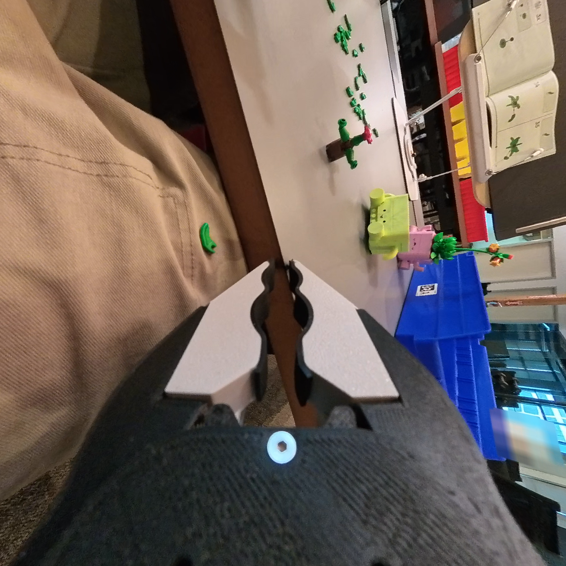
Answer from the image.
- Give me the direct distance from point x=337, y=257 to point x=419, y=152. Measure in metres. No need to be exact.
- Just about 2.58m.
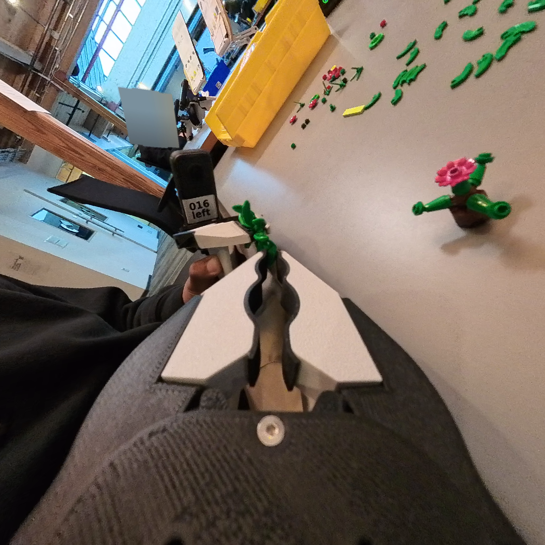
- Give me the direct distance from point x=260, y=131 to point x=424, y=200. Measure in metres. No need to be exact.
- Just about 0.45m.
